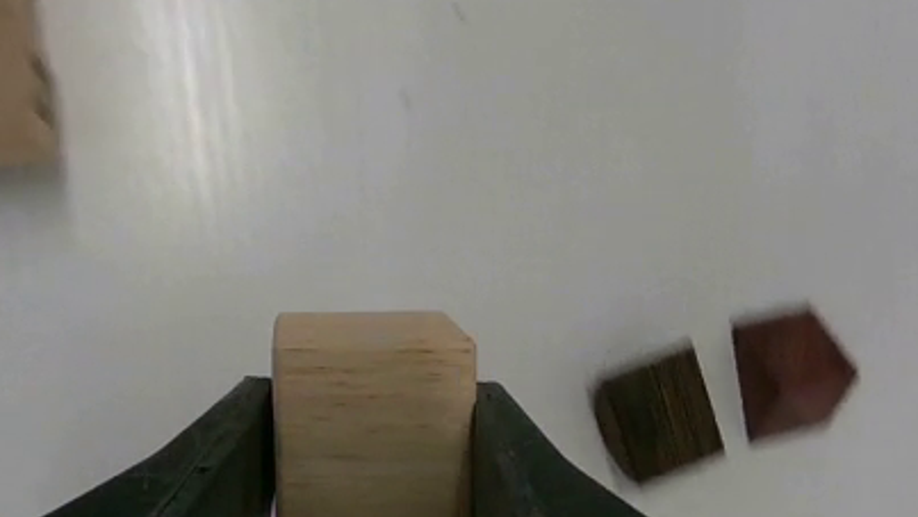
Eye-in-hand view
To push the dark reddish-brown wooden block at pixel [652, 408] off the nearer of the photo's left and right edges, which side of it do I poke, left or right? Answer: left
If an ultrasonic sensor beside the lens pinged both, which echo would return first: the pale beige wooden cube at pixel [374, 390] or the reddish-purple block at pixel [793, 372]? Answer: the pale beige wooden cube
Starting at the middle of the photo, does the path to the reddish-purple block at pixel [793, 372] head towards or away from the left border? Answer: away from
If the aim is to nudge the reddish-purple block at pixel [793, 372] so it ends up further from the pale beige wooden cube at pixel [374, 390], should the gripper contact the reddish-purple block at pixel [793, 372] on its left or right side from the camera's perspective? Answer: left
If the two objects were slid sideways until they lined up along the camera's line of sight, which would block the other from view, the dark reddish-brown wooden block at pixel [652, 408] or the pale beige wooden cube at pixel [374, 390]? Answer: the pale beige wooden cube
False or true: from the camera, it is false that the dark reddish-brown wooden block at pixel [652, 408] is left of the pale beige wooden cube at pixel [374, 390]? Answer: true
